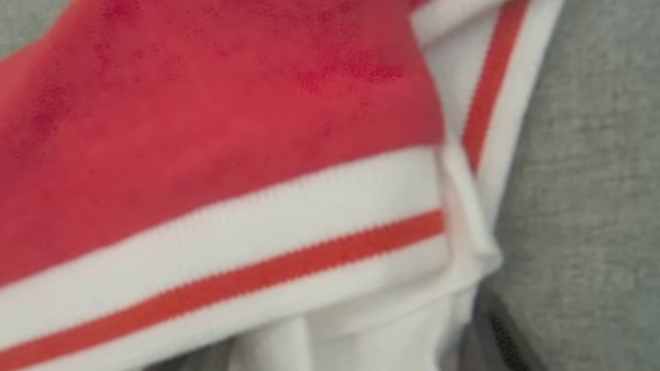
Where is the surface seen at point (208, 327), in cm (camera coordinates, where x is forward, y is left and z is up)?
(8.5, 1.7, -2.0)

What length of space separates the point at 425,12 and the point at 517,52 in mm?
14

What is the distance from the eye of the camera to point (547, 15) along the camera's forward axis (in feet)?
0.295

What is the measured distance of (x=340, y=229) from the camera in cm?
8.4

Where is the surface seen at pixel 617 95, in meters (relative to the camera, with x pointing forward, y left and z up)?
(0.087, -0.039, 0.012)

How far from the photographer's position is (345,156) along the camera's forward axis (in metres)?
0.085

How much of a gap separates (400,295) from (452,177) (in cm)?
1.8

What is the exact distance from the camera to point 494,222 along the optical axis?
0.090m

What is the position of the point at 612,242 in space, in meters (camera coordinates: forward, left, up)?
(0.085, -0.038, -0.008)

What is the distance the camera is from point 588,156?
87mm

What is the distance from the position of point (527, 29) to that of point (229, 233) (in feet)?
0.165

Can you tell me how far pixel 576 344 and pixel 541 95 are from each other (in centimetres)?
3.5

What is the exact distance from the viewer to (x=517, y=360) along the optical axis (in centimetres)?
8.3

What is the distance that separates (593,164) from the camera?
3.41 inches

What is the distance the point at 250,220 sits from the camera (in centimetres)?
8.6

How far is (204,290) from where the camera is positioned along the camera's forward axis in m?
0.086
